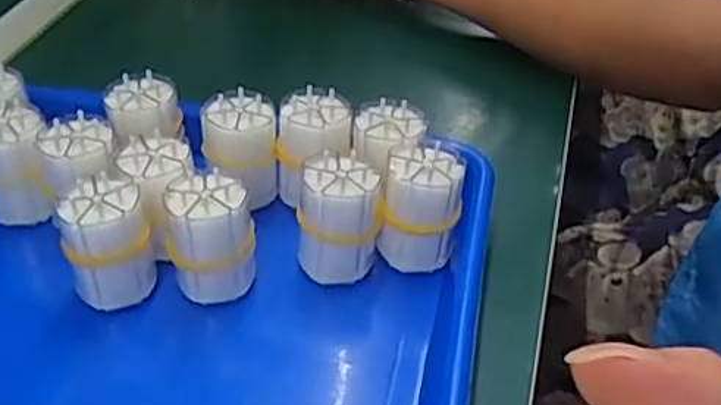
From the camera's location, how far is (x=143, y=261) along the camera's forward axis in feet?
1.320

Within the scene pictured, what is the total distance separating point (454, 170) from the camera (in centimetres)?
40.4

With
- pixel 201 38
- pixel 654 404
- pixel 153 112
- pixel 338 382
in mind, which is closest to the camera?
pixel 654 404

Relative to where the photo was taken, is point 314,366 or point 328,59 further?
point 328,59

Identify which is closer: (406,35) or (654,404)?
(654,404)

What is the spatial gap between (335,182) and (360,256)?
0.150ft

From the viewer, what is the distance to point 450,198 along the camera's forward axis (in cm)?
40.1

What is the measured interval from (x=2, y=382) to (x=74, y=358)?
0.117 ft

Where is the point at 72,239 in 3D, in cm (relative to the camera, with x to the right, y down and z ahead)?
(-13.1, 1.7, 37.5)

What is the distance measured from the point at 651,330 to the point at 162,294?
450 millimetres

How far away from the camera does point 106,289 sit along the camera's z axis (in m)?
0.399

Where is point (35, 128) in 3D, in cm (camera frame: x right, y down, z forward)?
(-16.7, -3.8, 42.3)

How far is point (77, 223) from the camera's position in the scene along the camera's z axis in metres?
0.368

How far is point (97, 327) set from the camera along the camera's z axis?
42.2 cm

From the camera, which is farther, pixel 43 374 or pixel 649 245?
pixel 649 245

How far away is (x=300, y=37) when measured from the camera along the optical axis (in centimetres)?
65.8

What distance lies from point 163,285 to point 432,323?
0.137m

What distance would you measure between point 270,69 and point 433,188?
1.067 ft

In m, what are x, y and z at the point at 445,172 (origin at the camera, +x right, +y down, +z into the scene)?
(0.041, -0.015, 0.401)

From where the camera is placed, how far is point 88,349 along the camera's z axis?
415 millimetres

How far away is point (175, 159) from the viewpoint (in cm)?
40.6

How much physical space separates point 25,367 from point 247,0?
0.366 m

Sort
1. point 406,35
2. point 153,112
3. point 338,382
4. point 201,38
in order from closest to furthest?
point 338,382, point 153,112, point 406,35, point 201,38
